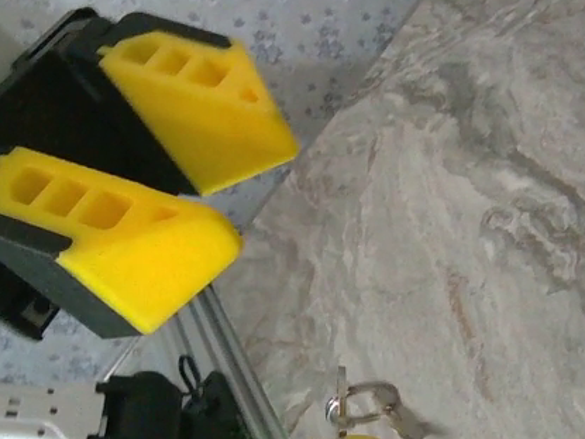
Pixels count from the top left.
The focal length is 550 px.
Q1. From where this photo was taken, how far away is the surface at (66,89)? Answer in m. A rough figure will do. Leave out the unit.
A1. 0.18

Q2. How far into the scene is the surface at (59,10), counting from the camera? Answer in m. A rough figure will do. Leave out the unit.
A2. 0.62

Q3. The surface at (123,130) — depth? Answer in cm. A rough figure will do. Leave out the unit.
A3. 20

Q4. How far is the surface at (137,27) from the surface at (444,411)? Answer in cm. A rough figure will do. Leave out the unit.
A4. 34

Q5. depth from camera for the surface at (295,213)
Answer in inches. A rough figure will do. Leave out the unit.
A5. 26

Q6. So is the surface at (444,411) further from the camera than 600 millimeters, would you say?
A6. no

